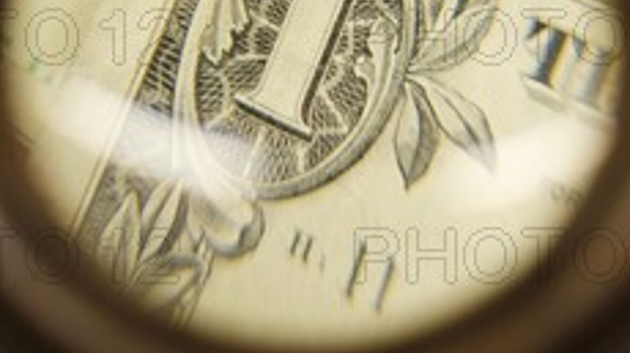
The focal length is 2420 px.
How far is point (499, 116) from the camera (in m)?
0.227
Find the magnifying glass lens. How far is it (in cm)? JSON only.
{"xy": [313, 53], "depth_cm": 22.8}
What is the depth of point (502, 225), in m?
0.221
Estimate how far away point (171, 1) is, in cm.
23.0
